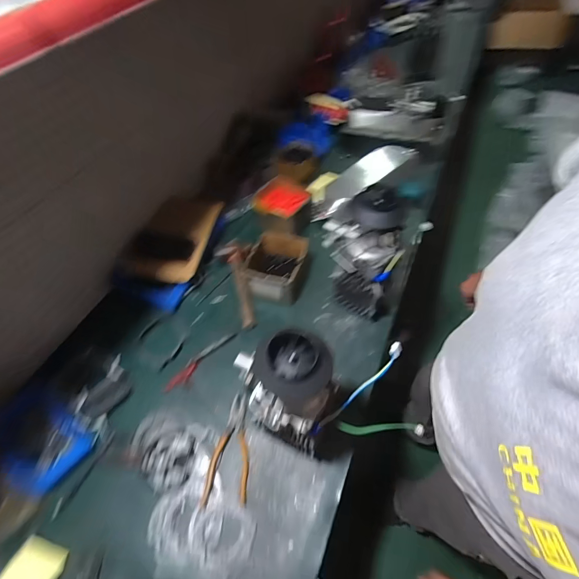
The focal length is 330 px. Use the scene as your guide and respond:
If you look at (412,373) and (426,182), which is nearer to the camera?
(426,182)

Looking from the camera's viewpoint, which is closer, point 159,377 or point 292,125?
point 159,377

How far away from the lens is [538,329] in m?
0.220

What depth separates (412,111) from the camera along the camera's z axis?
1.168m

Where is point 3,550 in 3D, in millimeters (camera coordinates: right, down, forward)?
(-488, 445, 558)

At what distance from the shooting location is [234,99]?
1490 mm

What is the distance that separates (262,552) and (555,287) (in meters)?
0.618

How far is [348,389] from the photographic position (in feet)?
2.359

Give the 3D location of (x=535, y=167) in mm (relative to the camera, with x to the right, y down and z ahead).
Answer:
(1607, -801, 2142)

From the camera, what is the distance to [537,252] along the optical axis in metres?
0.237

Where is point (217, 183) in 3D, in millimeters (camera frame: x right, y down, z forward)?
(-275, -403, 1246)

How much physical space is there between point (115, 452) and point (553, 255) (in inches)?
31.56

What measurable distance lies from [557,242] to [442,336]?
1.602 m

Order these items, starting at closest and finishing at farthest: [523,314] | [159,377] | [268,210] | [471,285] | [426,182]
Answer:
[523,314], [471,285], [159,377], [268,210], [426,182]

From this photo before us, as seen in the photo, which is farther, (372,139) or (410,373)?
(410,373)

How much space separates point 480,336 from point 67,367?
78.2cm

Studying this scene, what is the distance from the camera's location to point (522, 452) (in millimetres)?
227

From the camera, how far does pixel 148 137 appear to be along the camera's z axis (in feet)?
3.672

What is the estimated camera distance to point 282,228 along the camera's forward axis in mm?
1053

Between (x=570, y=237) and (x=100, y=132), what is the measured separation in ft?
4.252

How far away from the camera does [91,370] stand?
728mm

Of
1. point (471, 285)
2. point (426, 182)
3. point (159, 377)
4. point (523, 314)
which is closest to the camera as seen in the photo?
point (523, 314)

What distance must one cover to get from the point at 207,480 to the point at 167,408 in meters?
0.171
